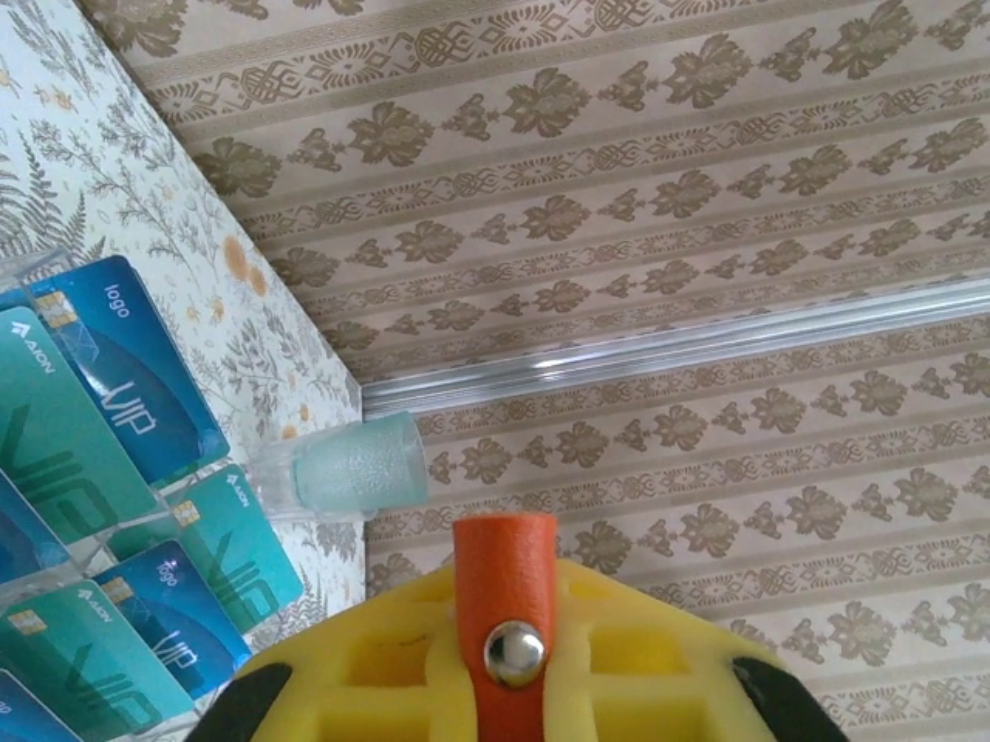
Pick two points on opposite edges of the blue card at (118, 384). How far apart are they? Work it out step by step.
Actual size ≈ 8.7 cm
Endpoints: (60, 275), (170, 481)
Size in pixels = sqrt((170 - 60)^2 + (481 - 275)^2) = 234 px
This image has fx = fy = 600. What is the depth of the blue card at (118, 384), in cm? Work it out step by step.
Depth = focal length * actual size / size in pixels = 600 * 8.7 / 234 = 22.3 cm
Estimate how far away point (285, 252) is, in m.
0.618
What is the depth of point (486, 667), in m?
0.062
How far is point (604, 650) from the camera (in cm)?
7.1
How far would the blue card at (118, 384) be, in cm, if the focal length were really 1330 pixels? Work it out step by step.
Depth = focal length * actual size / size in pixels = 1330 * 8.7 / 234 = 49.4 cm
